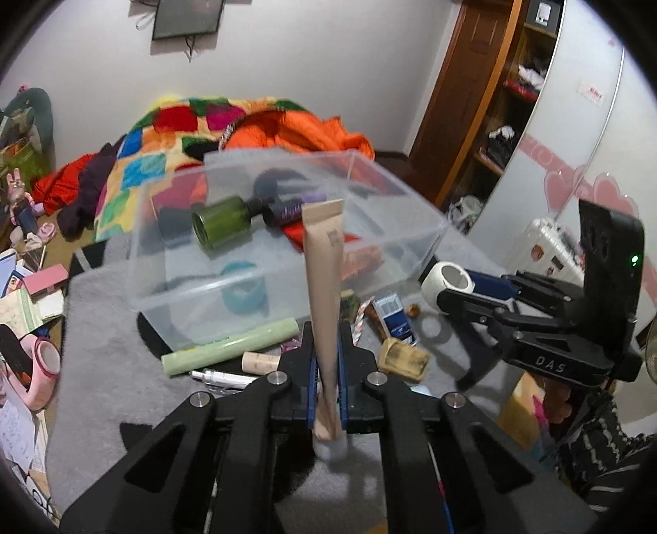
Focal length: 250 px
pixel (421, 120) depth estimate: 210.2 cm
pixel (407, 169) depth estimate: 230.8 cm
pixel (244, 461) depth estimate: 4.4 cm
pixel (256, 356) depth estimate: 16.1 cm
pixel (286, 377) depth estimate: 7.7 cm
